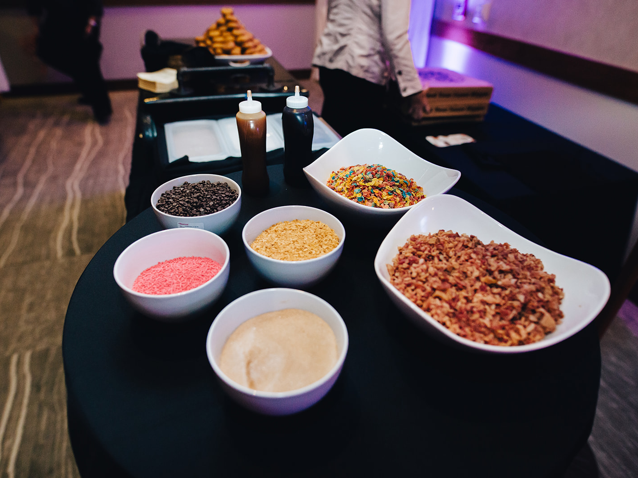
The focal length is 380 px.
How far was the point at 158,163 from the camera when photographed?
4.96 feet

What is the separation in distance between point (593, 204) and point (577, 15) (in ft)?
3.95

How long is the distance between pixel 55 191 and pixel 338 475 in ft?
10.1

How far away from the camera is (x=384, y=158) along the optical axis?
1299 mm

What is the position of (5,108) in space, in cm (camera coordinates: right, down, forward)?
(-348, -145, 412)

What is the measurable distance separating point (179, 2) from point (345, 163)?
4466 millimetres

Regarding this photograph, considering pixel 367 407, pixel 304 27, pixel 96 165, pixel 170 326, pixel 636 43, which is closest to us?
pixel 367 407

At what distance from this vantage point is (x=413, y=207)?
3.08ft

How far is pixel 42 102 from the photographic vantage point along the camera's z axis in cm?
432

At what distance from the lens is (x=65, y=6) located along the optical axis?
3349mm

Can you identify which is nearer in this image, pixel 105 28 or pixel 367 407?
pixel 367 407

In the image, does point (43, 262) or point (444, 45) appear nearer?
point (43, 262)

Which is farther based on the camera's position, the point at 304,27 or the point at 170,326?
the point at 304,27

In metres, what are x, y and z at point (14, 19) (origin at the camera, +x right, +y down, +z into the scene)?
(-3.34, -2.40, 4.08)

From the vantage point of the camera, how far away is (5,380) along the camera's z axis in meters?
1.52

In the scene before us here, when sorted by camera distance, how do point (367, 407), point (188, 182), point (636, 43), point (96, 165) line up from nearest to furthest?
1. point (367, 407)
2. point (188, 182)
3. point (636, 43)
4. point (96, 165)

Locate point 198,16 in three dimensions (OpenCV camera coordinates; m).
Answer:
(-1.48, -2.74, 4.64)

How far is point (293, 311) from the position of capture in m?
0.72

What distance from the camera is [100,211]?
257 cm

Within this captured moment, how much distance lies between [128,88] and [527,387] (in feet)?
17.7

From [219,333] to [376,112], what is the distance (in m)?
2.07

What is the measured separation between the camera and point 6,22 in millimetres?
4069

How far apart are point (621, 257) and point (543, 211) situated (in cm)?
57
